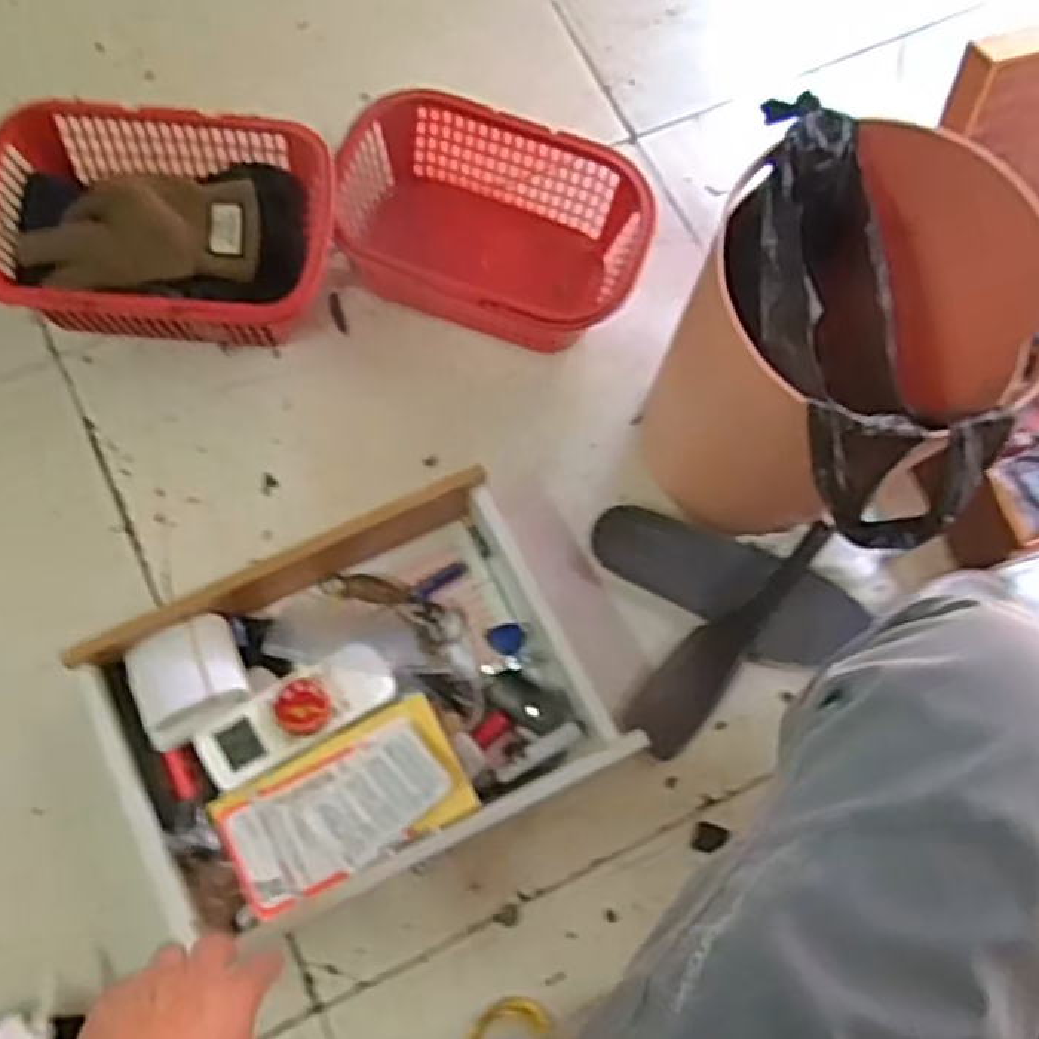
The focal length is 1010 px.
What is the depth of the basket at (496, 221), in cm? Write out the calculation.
Edge pixels: (335, 159), (646, 262)
Real span ≈ 29.7 cm
Span in pixels = √((646 - 335)² + (262 - 159)²) = 328 px
Depth = focal length · real span / span in pixels = 1010 · 29.7 / 328 = 91.5 cm
